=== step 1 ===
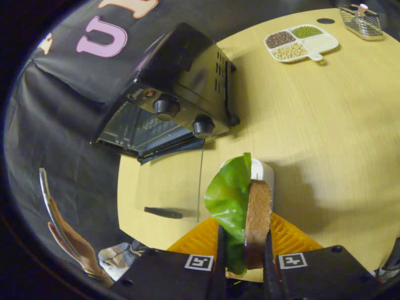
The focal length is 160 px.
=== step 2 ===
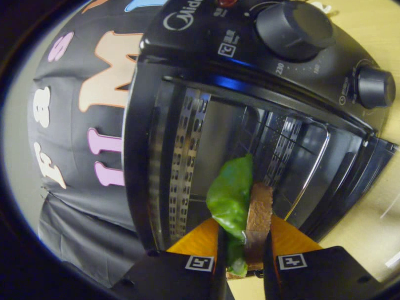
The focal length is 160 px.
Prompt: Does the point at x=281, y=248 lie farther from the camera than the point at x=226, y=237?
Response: no

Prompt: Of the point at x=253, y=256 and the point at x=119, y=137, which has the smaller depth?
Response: the point at x=253, y=256

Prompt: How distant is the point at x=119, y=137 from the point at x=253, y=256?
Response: ~624 mm

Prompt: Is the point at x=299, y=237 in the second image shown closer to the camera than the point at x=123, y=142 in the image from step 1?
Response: yes

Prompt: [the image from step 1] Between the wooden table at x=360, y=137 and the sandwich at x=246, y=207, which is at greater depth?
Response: the wooden table

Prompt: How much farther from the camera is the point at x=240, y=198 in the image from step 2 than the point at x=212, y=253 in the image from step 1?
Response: 24 mm

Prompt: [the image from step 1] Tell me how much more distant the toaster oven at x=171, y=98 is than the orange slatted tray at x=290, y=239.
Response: ~131 mm

